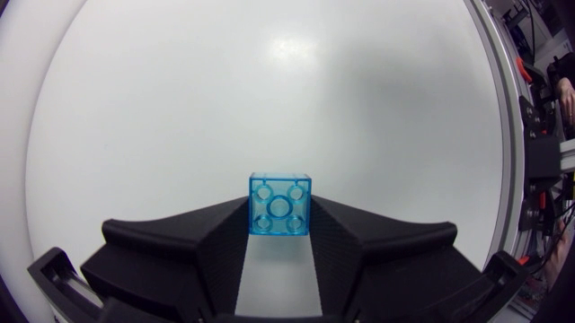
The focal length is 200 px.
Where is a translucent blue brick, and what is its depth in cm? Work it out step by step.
Position in the image: (280, 191)
Edge pixels: (280, 173), (280, 234)
Span in the image = 234 − 173 = 61 px
Real span ≈ 3.3 cm
Depth = focal length × real span ÷ span in the image = 200 × 3.3 ÷ 61 = 10.8 cm
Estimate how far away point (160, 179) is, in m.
0.151
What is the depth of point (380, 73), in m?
0.153
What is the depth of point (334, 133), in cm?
14.8
